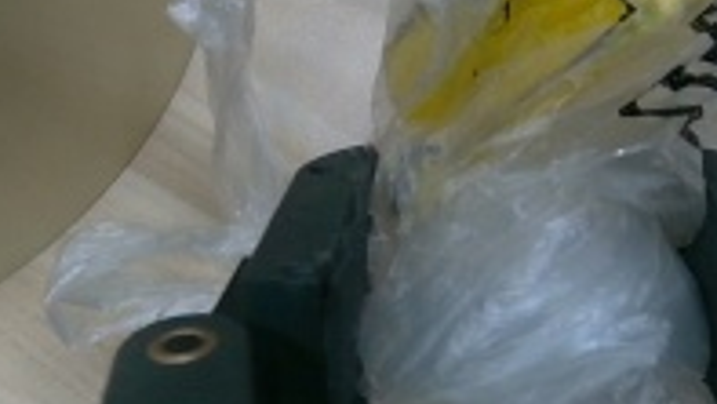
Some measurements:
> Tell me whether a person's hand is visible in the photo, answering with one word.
No
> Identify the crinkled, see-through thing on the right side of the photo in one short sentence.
It is a crumpled piece of clear plastic, like a bag or wrapper.
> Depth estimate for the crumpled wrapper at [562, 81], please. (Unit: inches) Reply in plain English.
3.4 inches from the camera.
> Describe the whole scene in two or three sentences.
Crumpled clear plastic, with a yellow patch and black jagged markings near the top, sits between the dark jaws of a gripper. More clear plastic lies to the left on a pale surface that looks like light wood. A smooth tan object with a curved edge fills the upper left corner.
